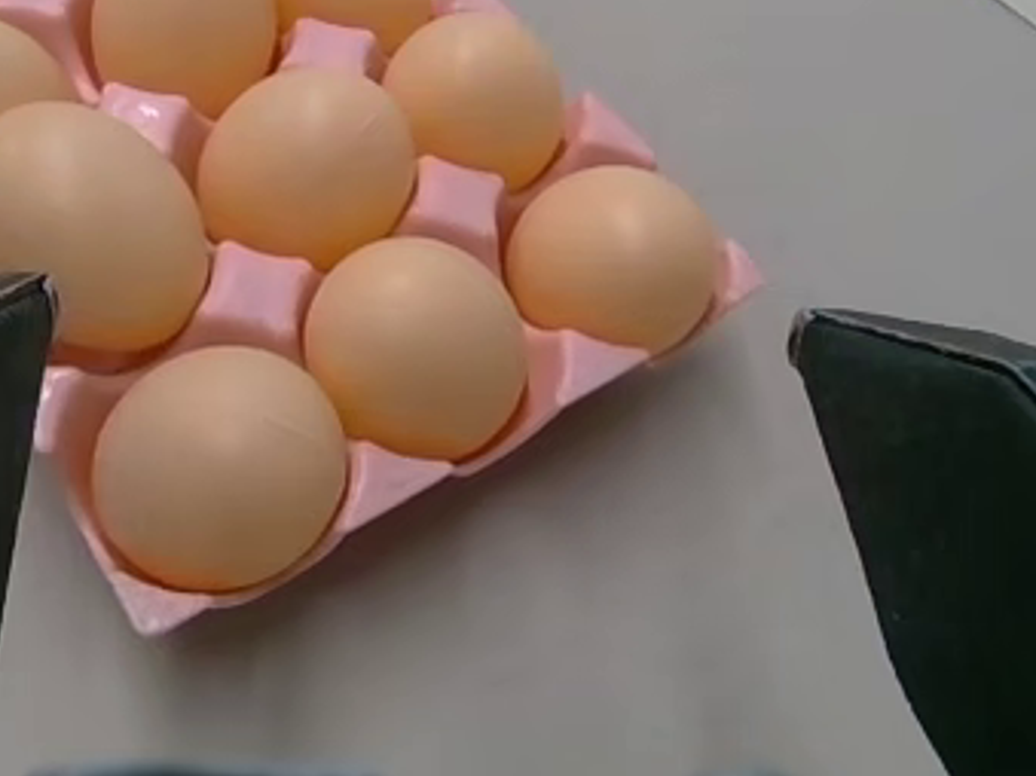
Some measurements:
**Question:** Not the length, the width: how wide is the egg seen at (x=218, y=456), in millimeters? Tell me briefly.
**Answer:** The breadth of the egg seen at (x=218, y=456) is about 40 millimetres.

